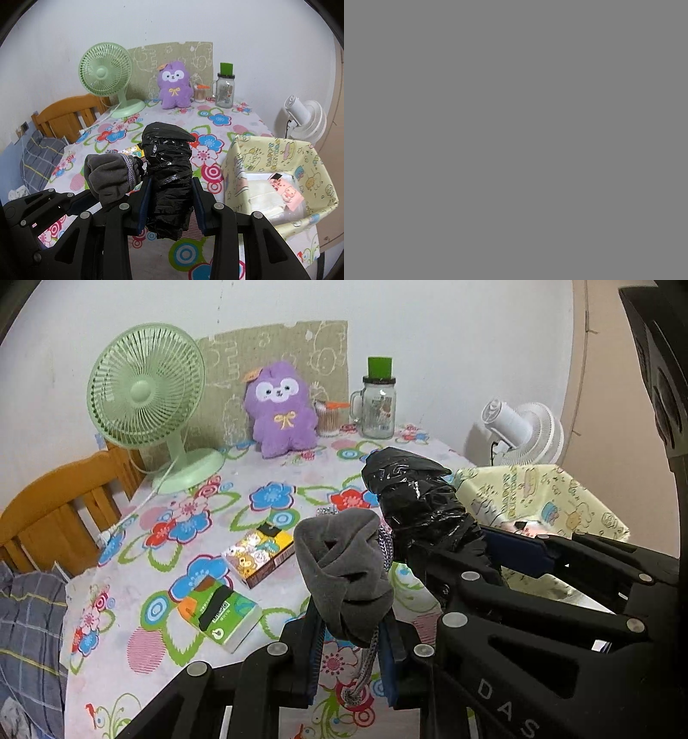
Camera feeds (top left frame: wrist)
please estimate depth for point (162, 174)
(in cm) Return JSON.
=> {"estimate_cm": 11.3}
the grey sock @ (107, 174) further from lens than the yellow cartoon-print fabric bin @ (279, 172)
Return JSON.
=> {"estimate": false}
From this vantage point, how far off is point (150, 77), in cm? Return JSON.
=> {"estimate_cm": 58.5}
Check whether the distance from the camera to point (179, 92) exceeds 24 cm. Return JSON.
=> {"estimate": true}
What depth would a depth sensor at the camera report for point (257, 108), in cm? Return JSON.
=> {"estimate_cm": 61.7}
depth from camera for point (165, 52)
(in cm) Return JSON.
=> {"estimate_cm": 49.8}
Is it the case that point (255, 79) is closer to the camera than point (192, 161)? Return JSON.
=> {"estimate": false}
